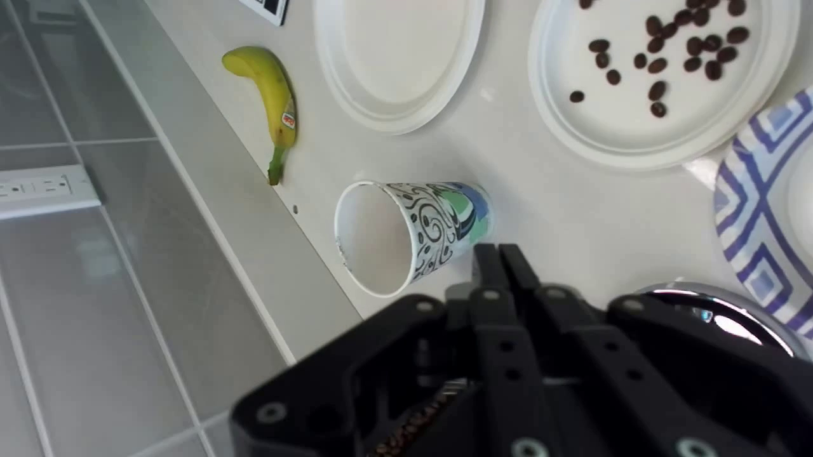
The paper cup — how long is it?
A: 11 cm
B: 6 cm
A
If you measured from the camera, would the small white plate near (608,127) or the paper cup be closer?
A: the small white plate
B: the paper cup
A
